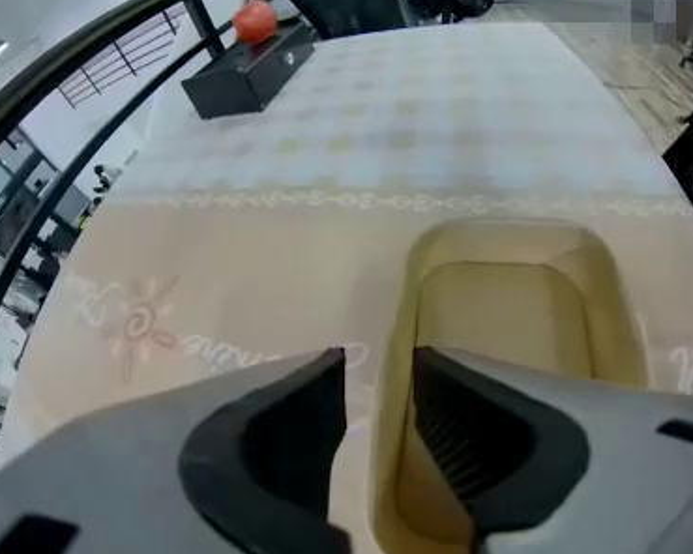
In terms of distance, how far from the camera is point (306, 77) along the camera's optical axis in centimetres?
42.2

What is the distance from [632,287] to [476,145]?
0.20 m

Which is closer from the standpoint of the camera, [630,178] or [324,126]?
[630,178]

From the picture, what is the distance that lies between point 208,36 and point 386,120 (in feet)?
3.11

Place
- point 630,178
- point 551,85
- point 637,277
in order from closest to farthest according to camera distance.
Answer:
point 637,277, point 630,178, point 551,85

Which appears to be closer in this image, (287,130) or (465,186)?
(465,186)

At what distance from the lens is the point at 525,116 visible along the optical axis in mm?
251

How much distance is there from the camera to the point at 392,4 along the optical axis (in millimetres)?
647

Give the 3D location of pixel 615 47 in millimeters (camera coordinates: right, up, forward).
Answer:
(2314, 1857, 1260)

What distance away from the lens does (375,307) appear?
21.1 centimetres

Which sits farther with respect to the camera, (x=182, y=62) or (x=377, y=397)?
(x=182, y=62)

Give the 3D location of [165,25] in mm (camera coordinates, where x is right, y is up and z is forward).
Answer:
(-2999, 3667, 2961)

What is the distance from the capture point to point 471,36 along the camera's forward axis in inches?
14.54

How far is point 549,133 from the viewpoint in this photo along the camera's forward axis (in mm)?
232

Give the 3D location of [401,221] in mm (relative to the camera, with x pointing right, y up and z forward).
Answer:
(47, 47, 237)

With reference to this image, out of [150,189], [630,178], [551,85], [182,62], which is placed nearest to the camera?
[630,178]

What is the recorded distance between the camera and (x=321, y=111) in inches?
13.89

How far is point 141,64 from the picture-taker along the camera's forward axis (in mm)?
3627

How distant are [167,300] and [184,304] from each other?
26 mm

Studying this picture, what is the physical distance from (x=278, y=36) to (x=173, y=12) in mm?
4828

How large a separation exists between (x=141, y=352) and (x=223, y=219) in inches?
6.21

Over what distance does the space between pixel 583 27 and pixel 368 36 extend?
10.172 feet

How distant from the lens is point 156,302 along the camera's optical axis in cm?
27.3
